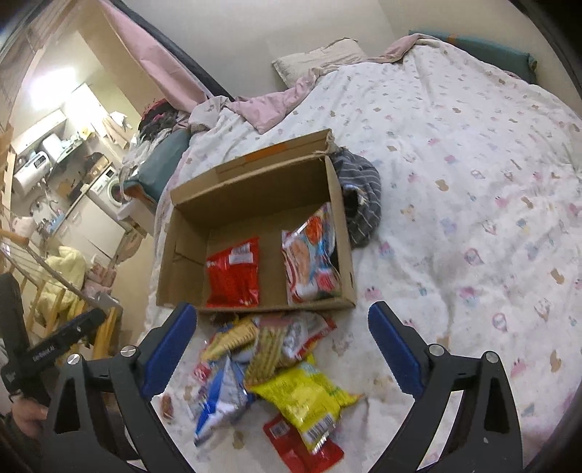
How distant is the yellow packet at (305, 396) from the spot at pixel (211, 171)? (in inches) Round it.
That's roughly 19 in.
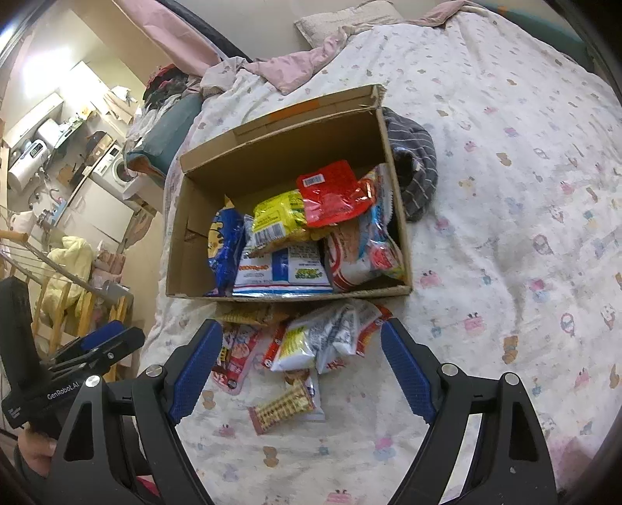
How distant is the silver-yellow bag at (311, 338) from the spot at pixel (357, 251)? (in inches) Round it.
That's roughly 4 in.
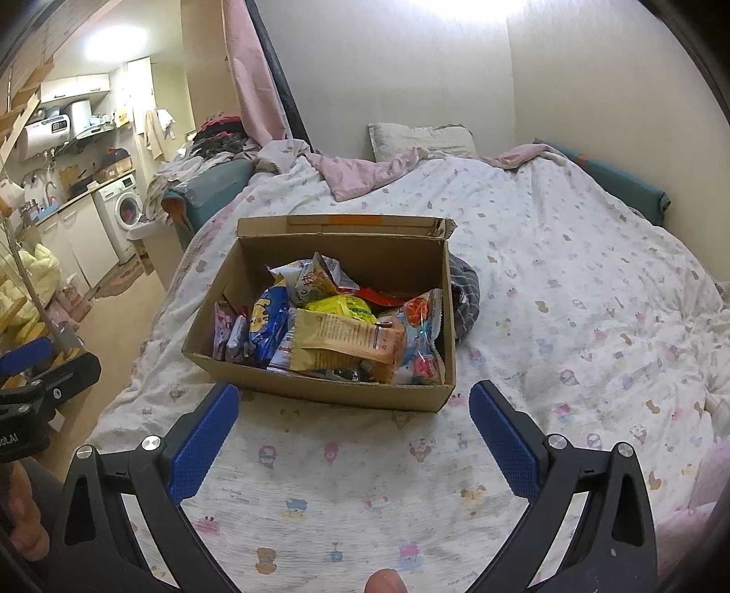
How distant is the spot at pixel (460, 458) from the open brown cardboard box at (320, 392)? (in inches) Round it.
That's roughly 6 in.
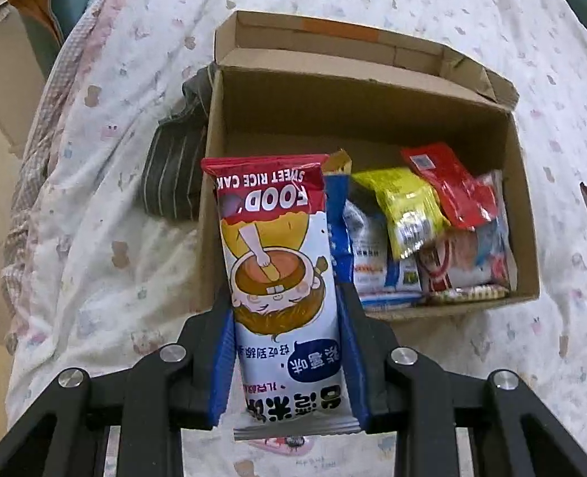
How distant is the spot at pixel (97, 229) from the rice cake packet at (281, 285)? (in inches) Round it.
That's roughly 11 in.
